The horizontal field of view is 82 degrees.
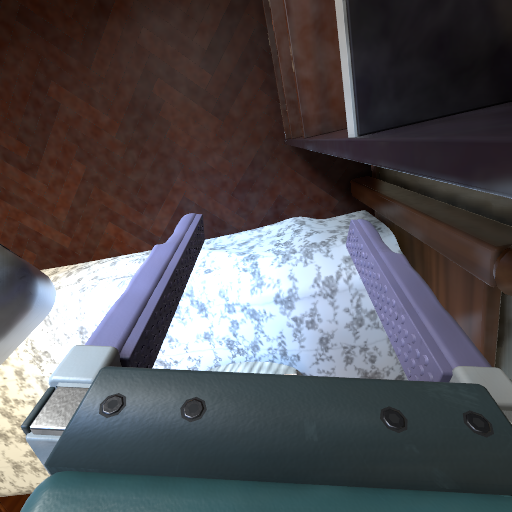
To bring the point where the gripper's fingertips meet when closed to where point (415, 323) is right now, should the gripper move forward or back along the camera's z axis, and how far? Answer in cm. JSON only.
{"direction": "back", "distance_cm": 7.6}

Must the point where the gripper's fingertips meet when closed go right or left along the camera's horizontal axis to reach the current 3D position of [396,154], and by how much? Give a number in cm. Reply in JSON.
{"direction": "right", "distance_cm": 6.4}

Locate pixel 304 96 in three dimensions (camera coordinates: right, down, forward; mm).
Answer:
(89, -293, 542)

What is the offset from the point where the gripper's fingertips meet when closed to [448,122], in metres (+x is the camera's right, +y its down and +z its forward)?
(0.101, -0.063, 0.005)

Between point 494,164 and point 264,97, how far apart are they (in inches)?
47.31

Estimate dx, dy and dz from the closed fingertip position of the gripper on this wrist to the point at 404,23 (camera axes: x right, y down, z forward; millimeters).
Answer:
(93, -148, 39)

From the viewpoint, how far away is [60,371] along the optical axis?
0.070 metres

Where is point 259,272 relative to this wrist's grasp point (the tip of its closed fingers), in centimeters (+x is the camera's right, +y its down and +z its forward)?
(-0.1, 6.1, 65.8)

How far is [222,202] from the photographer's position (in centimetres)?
129.4

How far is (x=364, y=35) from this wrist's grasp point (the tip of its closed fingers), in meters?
0.162

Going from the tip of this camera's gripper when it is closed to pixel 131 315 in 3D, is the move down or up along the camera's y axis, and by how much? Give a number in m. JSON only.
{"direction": "down", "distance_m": 0.033}

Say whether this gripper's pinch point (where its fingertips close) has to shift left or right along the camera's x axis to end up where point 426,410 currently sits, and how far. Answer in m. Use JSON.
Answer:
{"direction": "right", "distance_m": 0.021}

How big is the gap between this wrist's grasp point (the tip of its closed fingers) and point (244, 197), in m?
1.142

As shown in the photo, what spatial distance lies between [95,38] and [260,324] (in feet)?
3.910

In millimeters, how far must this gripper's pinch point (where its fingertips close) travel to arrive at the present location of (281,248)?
725

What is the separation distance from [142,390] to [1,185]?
1.693 m

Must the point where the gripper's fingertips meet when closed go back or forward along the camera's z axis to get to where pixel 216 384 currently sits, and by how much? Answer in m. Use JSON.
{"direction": "back", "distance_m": 0.108}

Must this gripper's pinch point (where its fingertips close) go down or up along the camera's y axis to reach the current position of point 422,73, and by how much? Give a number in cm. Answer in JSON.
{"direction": "up", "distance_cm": 11.9}

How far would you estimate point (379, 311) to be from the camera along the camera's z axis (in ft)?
0.386

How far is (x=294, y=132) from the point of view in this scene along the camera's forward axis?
85.0 cm
